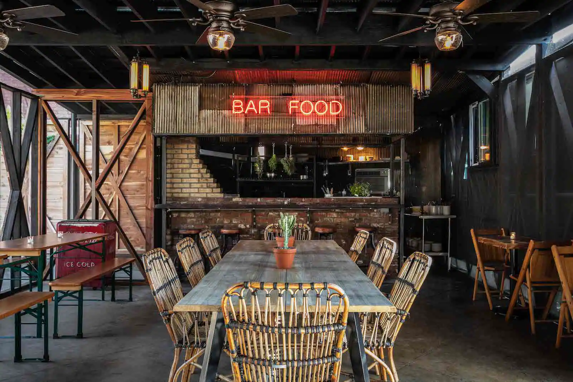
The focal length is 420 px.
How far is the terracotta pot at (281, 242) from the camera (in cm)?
354.1
